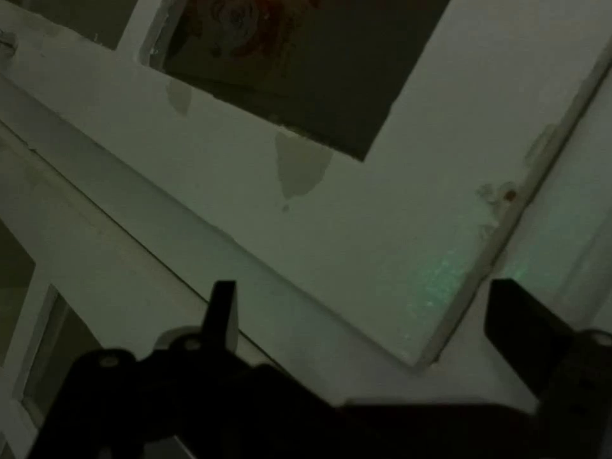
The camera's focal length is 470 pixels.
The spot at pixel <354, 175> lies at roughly 202 mm from the camera.
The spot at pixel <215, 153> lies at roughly 246 mm from the camera.
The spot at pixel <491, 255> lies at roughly 180 mm from the camera.
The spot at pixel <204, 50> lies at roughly 365 mm from the camera.
